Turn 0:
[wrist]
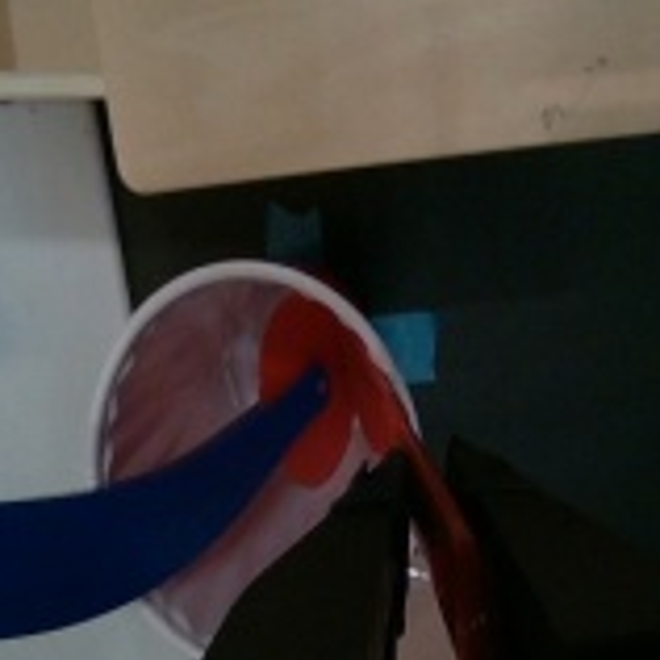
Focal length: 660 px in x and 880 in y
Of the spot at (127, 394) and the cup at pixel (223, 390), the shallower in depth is the spot at (127, 394).
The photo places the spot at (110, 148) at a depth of thirty-one centimetres.
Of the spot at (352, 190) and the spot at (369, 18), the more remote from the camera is the spot at (352, 190).
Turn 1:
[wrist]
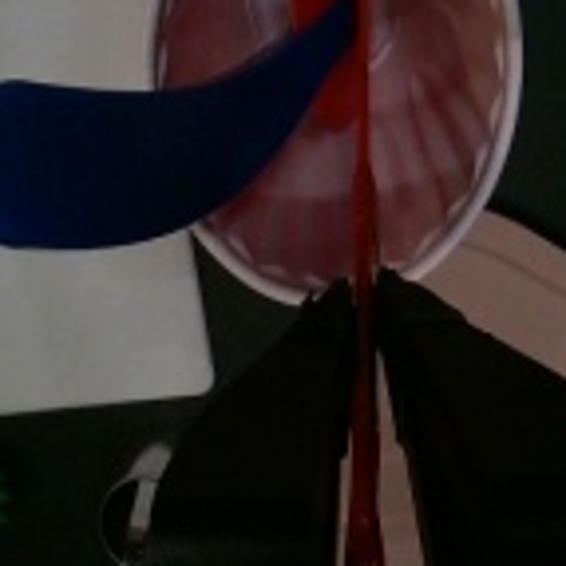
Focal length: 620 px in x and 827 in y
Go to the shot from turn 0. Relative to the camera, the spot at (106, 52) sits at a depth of eighteen centimetres.
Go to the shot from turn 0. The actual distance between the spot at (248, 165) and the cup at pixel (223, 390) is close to twelve centimetres.
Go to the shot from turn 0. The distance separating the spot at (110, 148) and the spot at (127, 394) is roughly twelve centimetres.
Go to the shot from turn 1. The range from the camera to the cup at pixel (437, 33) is twenty centimetres.
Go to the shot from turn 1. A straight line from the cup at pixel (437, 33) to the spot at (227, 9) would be seven centimetres long.
